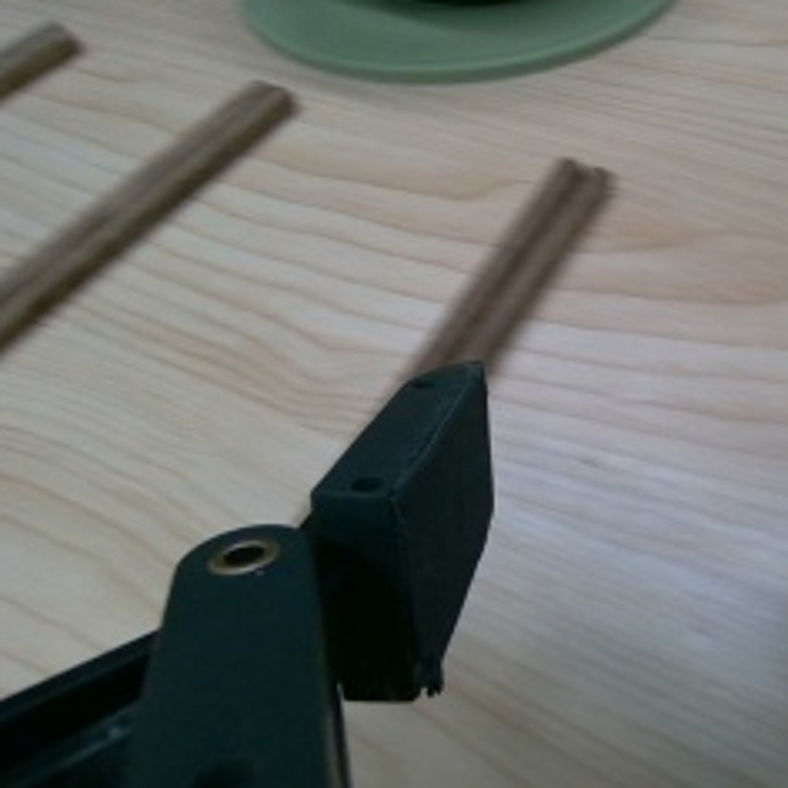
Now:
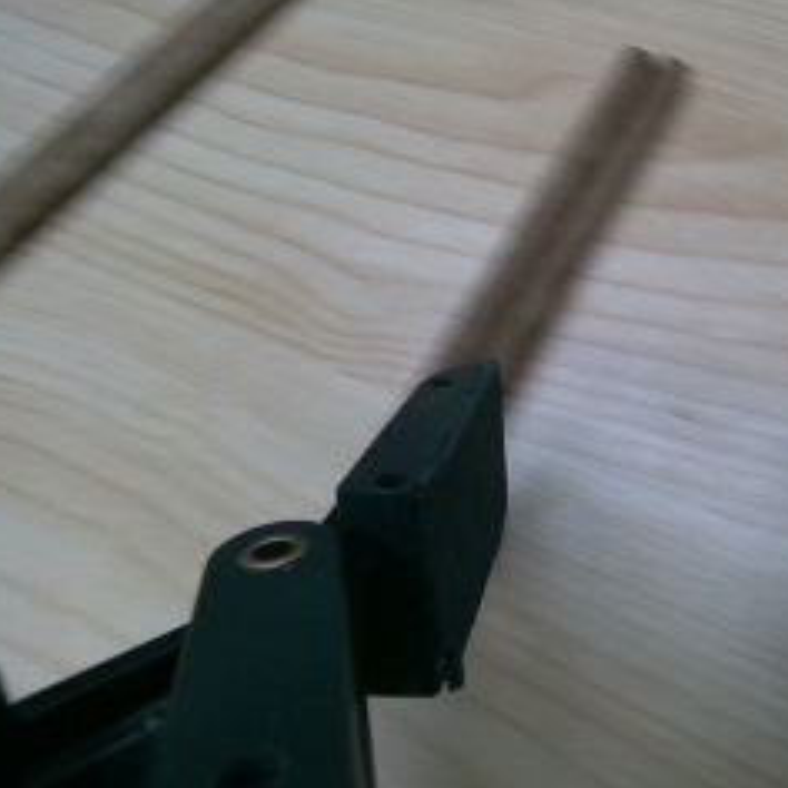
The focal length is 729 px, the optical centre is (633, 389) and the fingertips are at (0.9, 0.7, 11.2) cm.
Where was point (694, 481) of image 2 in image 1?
[593, 516]
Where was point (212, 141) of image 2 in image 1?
[208, 233]
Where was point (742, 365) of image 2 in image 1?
[644, 421]
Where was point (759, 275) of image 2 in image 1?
[663, 347]
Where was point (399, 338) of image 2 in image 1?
[352, 397]
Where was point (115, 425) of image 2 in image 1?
[106, 468]
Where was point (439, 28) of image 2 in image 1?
[407, 140]
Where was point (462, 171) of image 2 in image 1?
[417, 259]
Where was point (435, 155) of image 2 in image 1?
[394, 245]
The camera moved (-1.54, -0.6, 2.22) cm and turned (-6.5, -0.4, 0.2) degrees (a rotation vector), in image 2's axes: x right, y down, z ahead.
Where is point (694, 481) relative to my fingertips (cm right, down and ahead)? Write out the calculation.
In image 1: (593, 516)
Lens distortion: small
Corrected for the turn = (593, 516) rotated by (6.5, 0.4, -0.2) degrees = (599, 432)
Shift in x = 599 - 694 = -95 px
Pixels from centre = 599 - 633 = -34 px
Depth = (focal length * move right - pixels from centre * move ahead) / shift = (729 * (-1.54) - (-34) * 2.22) / (-95) = (-1122.66 - (-75.48)) / (-95) = -1047.18 / (-95) = 11.0 cm
Right of the camera = (x - centre x) * depth / focal length = (694 - 633) * 11.0 / 729 = 0.9 cm
Down from the camera = (y - centre y) * depth / focal length = (481 - 389) * 11.0 / 729 = 1.4 cm
From the fingertips = (right, down, depth) - fingertips = (0.9, 1.4, 11.0) - (0.9, 0.7, 11.2) = (0.0, 0.7, -0.2) cm
Between the fingers? yes
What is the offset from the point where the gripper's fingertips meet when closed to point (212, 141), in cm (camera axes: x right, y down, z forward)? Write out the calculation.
In image 1: (208, 233)
Lens distortion: small
Corrected for the turn = (208, 233) rotated by (6.5, 0.4, -0.2) degrees = (201, 146)
Shift in x = 201 - 212 = -11 px
Pixels from centre = 201 - 633 = -432 px
Depth = (focal length * move right - pixels from centre * move ahead) / shift = (729 * (-1.54) - (-432) * 2.22) / (-11) = (-1122.66 - (-959.04)) / (-11) = -163.62 / (-11) = 14.9 cm
Right of the camera = (x - centre x) * depth / focal length = (212 - 633) * 14.9 / 729 = -8.6 cm
Down from the camera = (y - centre y) * depth / focal length = (141 - 389) * 14.9 / 729 = -5.1 cm
From the fingertips = (right, down, depth) - fingertips = (-8.6, -5.1, 14.9) - (0.9, 0.7, 11.2) = (-9.5, -5.8, 3.7) cm
Between the fingers? no
